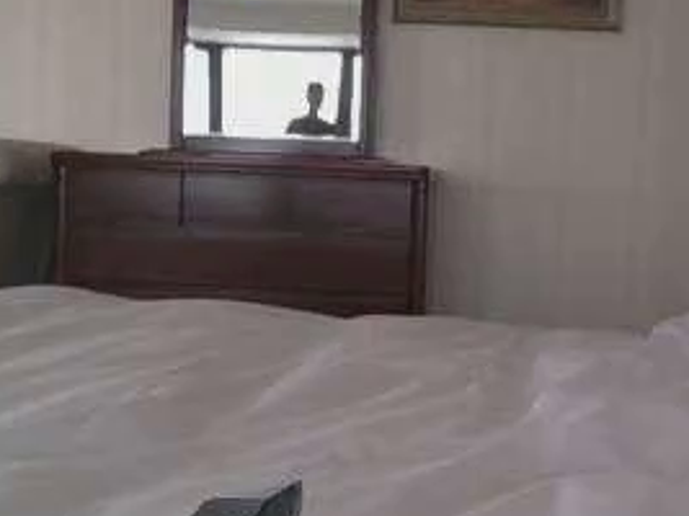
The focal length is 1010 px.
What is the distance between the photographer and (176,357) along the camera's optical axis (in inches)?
45.49

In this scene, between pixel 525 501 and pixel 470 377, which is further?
pixel 470 377

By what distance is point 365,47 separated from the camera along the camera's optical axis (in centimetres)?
355.0

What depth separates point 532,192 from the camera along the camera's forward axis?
3.553 m

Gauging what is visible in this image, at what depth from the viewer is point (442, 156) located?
141.25 inches

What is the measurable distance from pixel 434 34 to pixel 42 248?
150.9 centimetres

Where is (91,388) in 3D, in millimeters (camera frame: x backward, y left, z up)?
(-993, 234, -123)

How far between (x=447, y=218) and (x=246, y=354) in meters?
2.461

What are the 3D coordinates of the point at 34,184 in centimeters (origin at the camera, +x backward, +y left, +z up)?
(-326.8, 93.5, 22.4)

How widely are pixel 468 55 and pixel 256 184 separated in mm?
929

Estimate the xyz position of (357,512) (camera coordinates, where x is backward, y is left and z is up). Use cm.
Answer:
(-66.2, -0.9, -16.6)

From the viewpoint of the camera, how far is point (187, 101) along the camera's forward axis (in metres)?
3.652

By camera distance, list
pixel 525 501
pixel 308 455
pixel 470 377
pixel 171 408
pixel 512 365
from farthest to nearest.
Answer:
pixel 512 365, pixel 470 377, pixel 171 408, pixel 308 455, pixel 525 501

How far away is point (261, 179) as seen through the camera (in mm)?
3173

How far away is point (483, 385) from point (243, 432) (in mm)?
321

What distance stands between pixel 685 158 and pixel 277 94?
4.775 feet

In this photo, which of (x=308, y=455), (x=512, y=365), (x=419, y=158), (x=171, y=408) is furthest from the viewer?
(x=419, y=158)

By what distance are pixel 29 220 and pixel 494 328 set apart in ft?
7.361

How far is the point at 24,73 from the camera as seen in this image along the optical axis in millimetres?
3771

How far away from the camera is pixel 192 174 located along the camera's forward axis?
320.8 cm

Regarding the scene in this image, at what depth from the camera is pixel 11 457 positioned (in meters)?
0.760

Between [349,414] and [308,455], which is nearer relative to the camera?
[308,455]
